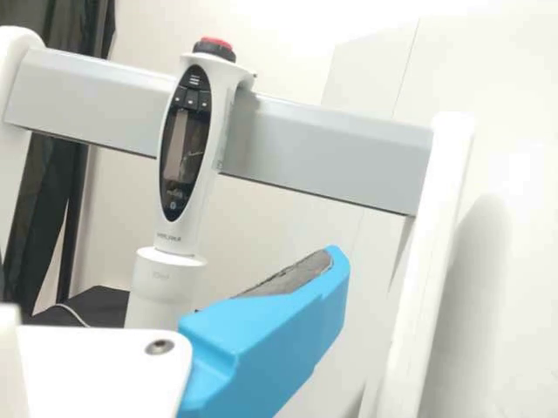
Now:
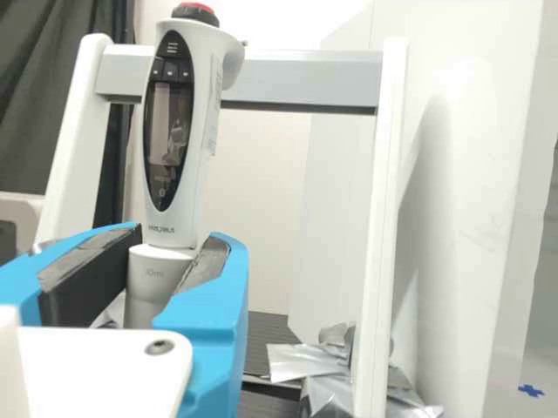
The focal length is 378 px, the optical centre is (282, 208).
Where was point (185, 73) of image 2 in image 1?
moved
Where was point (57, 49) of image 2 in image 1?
out of view
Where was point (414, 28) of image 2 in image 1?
[474, 84]
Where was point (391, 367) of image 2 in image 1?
out of view
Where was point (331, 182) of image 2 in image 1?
[326, 235]
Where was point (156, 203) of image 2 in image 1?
moved
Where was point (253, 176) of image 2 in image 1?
hidden
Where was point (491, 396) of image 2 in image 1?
out of view
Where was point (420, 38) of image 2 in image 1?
[481, 103]
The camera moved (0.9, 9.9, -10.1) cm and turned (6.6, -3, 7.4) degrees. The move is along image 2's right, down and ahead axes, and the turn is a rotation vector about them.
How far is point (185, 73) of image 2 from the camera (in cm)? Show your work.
Same point in image 1: it moved, so can't triangulate
Estimated depth ≈ 11.3 cm
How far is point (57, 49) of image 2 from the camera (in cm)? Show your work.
Same point in image 1: out of view, so can't triangulate
Estimated depth ≈ 102.9 cm
